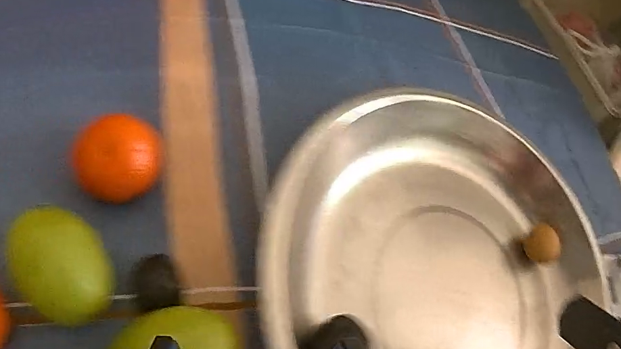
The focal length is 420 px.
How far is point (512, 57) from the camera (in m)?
0.322
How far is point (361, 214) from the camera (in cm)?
21.4
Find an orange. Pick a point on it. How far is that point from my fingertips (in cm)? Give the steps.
Where the fingertips would meet: pixel (250, 343), depth ≈ 13.1 cm
Orange: pixel (118, 150), depth ≈ 16.8 cm
Ahead = object depth - fingertip depth = 16.8 - 13.1 = 3.7 cm
Right of the fingertips ≈ -5.6 cm
Down from the fingertips ≈ -7.1 cm
Distance = sqrt(ahead^2 + right^2 + down^2) = sqrt(3.7^2 + (-5.6)^2 + (-7.1)^2) = 9.8 cm
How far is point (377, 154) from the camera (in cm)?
22.2
